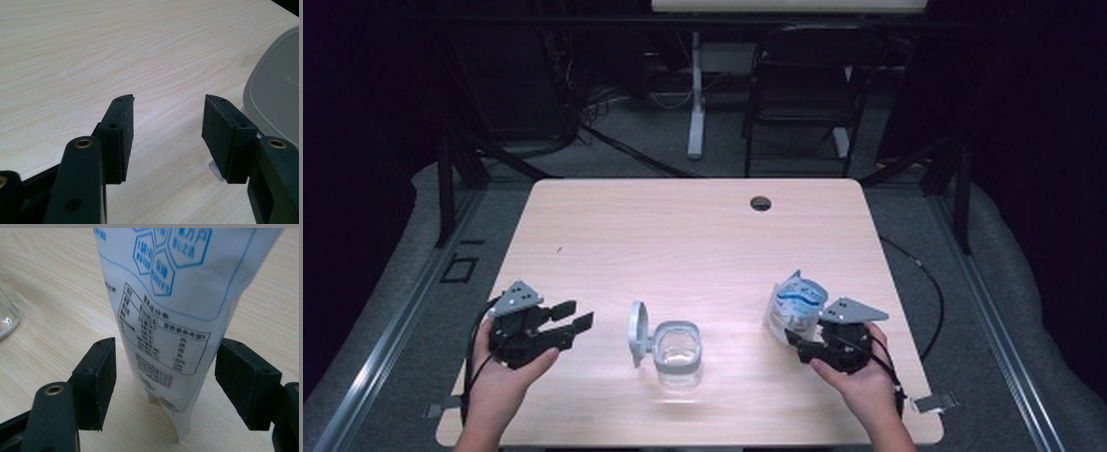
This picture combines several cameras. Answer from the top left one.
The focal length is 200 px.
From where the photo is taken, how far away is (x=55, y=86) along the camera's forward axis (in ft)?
0.926

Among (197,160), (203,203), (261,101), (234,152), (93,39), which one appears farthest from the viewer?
(93,39)

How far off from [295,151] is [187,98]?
0.763ft

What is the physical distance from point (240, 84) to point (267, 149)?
0.947 feet

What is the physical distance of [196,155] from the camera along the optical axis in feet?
0.808

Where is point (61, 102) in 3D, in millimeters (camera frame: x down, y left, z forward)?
(-13, 115, 269)

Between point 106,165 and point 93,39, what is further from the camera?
point 93,39

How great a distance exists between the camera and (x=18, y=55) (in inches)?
12.09

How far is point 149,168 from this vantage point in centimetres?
23.0

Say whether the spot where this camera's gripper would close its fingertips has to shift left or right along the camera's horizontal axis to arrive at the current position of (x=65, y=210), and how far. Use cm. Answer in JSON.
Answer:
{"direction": "left", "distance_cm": 2.9}

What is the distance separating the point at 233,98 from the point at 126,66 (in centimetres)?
17.3

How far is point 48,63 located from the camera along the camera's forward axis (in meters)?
0.305

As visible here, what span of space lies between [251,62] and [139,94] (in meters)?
0.227

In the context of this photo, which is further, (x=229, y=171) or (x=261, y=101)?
(x=261, y=101)

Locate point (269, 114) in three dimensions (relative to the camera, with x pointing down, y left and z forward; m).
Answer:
(0.002, -0.089, 0.147)

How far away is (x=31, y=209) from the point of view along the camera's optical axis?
0.062 m

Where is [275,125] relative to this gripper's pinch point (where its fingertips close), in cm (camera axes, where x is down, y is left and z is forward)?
(1.5, -8.5, 3.9)

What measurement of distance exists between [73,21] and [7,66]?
14.4 cm

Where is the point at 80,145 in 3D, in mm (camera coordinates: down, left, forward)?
(13, 25, 75)

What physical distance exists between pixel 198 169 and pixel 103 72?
0.194 m

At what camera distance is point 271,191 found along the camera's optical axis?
0.199ft

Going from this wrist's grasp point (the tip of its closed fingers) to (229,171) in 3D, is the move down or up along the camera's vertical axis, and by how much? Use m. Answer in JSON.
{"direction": "down", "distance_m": 0.030}

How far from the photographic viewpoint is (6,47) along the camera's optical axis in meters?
0.314

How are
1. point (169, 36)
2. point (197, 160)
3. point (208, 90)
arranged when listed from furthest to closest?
1. point (169, 36)
2. point (208, 90)
3. point (197, 160)

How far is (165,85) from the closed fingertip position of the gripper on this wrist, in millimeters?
203

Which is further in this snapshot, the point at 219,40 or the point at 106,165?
the point at 219,40

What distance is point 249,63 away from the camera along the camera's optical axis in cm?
36.5
